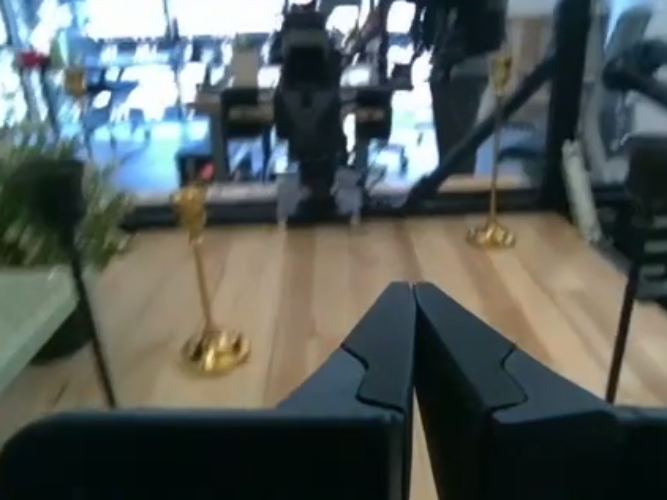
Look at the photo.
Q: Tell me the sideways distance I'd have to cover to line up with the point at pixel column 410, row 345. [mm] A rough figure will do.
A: 4 millimetres to the left
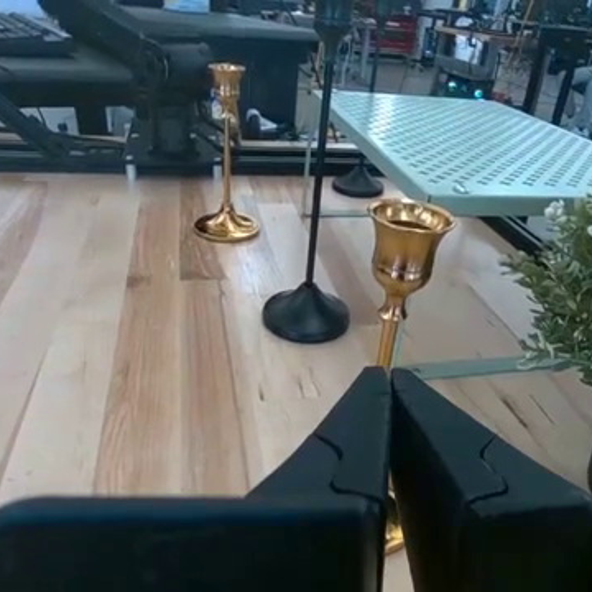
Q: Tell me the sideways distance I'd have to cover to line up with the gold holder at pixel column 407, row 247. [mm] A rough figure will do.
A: 14 millimetres to the right
